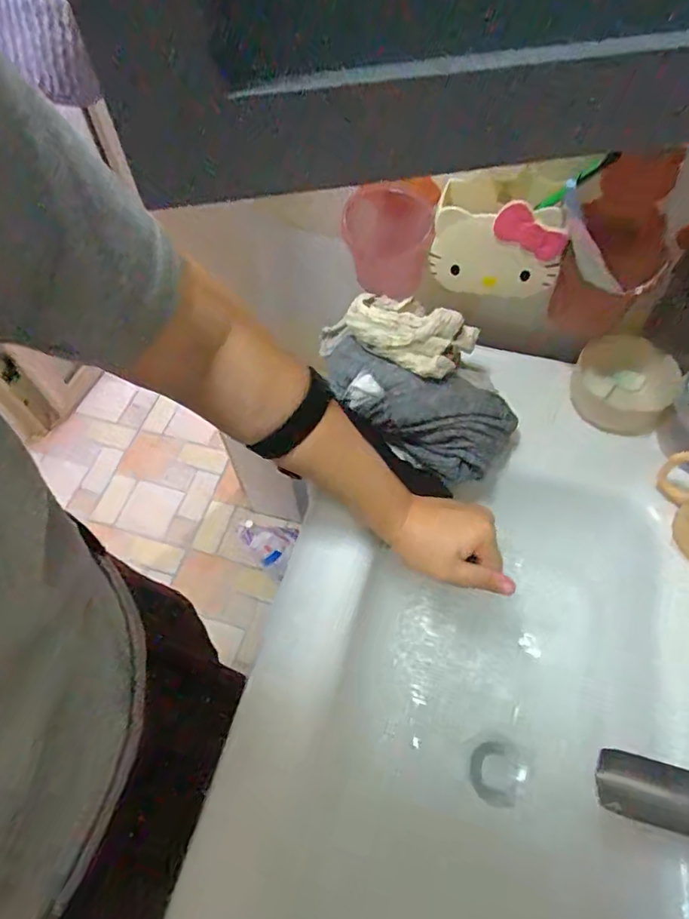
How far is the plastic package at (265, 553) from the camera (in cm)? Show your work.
Endpoints: (238, 532), (292, 551)
Real size: about 13.7 cm
Size in the image = sqrt((292 - 238)^2 + (551 - 532)^2) = 57 px
Focal length: about 540 px
Depth = focal length * real size / size in the image = 540 * 13.7 / 57 = 129.8 cm
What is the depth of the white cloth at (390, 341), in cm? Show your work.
Endpoints: (332, 325), (471, 353)
Real size: about 14.3 cm
Size in the image = sqrt((471 - 332)^2 + (353 - 325)^2) = 142 px
Depth = focal length * real size / size in the image = 540 * 14.3 / 142 = 54.4 cm
